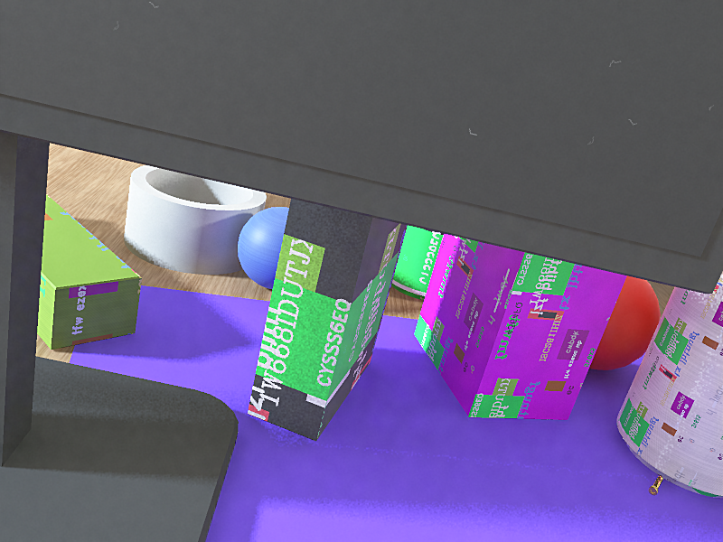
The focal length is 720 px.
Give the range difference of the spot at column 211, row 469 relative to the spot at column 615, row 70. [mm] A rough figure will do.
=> ~97 millimeters
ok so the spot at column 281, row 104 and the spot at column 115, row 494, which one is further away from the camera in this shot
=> the spot at column 115, row 494
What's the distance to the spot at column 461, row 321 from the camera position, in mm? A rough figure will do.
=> ~422 millimeters
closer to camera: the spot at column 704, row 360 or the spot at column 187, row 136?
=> the spot at column 187, row 136
